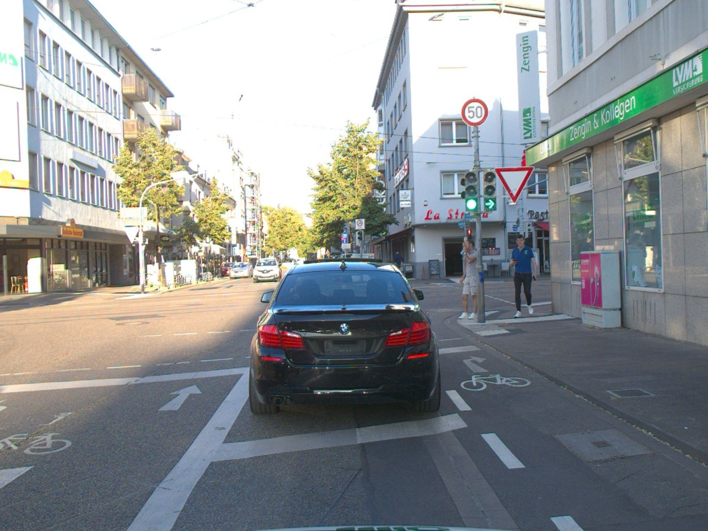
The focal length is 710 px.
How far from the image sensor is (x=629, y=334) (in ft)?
38.1

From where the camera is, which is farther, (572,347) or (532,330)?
(532,330)

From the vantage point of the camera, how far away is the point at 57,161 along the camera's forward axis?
38056 mm

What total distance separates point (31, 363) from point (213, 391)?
13.7ft

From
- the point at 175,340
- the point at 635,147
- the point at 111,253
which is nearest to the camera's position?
the point at 635,147

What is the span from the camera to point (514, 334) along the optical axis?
1270 cm

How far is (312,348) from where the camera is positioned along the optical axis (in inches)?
237

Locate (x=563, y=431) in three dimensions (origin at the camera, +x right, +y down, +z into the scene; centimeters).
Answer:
(180, 135, 614)

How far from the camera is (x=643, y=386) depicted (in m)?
7.26

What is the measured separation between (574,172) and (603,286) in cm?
338

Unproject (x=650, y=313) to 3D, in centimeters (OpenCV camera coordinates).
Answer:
(487, 76, 1173)

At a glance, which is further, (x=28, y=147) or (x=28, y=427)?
(x=28, y=147)

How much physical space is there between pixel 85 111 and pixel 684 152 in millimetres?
39214

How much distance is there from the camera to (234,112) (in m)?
22.1

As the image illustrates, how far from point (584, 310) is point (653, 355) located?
5.08 meters

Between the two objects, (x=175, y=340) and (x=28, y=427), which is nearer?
(x=28, y=427)

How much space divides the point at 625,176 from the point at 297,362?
8591 millimetres

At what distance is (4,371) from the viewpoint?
1007 centimetres

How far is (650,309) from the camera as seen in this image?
11.8m

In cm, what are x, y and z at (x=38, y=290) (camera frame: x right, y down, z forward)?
(-1577, 117, 3576)

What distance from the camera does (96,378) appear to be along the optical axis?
949cm

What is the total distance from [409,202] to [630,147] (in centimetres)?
3217

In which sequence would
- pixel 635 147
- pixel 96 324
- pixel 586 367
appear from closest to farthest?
pixel 586 367 < pixel 635 147 < pixel 96 324
